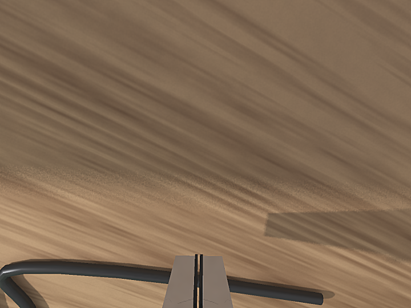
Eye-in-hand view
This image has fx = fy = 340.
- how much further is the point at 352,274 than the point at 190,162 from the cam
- 0.03 m.
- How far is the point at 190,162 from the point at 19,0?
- 0.08 m.
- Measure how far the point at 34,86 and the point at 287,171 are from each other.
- 0.10 m.
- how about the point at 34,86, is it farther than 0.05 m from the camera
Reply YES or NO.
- YES.
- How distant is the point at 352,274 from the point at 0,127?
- 0.16 m.
